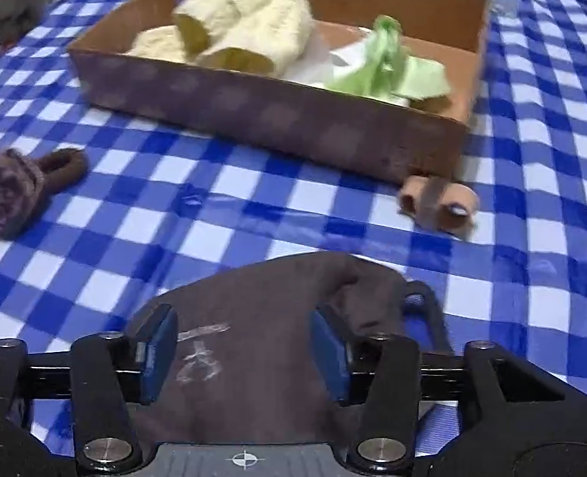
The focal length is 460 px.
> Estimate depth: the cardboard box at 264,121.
About 32 centimeters from the camera.
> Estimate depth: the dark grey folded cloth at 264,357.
About 22 centimeters from the camera.
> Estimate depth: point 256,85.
About 30 centimeters from the camera.
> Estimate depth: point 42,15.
About 111 centimeters from the camera.
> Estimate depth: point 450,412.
About 22 centimeters from the camera.
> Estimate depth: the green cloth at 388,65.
About 33 centimeters from the camera.
